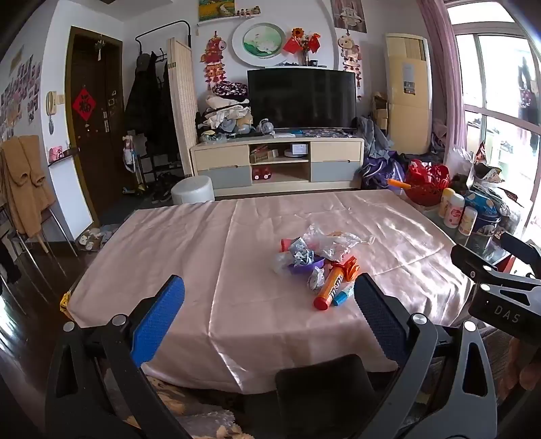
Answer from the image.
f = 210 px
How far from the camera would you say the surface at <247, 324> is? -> ~30 cm
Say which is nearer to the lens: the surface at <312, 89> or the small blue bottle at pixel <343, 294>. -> The small blue bottle at pixel <343, 294>
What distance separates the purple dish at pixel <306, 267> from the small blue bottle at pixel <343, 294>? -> ~8 cm
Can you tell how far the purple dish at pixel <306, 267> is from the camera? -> ~36 cm
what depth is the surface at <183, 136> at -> ~147 cm
